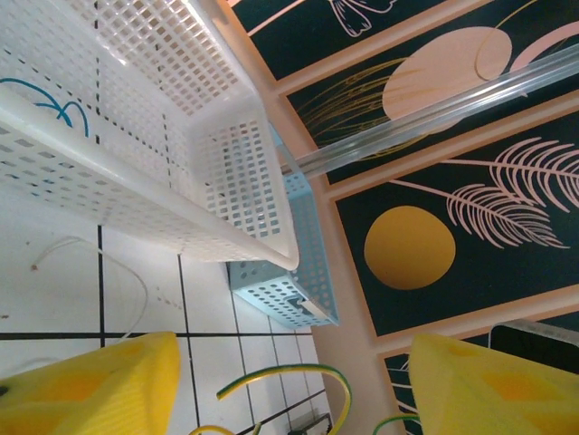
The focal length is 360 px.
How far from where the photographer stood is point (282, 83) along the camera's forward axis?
623mm

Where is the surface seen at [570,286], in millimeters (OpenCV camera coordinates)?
(496, 118, 622)

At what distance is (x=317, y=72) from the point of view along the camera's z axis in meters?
0.62

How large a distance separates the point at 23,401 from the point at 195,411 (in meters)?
0.29

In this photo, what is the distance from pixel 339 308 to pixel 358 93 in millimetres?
436

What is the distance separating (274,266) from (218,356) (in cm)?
11.7

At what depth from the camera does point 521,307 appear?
64.0 centimetres

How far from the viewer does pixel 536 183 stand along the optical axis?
0.69 m

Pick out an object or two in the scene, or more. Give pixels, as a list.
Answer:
- yellow-green cable [299, 368]
- blue strand [60, 108]

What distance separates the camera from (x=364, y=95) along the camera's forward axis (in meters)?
0.70

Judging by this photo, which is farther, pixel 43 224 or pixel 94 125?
pixel 94 125

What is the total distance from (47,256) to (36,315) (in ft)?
0.13

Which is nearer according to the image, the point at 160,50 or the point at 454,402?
the point at 454,402

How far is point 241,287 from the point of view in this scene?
43.8 centimetres

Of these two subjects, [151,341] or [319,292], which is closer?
[151,341]

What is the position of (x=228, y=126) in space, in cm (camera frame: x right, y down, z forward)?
(-7.8, -12.1, 46.7)

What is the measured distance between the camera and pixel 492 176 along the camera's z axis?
72.0 centimetres

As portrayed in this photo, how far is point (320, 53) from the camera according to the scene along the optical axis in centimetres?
58.1
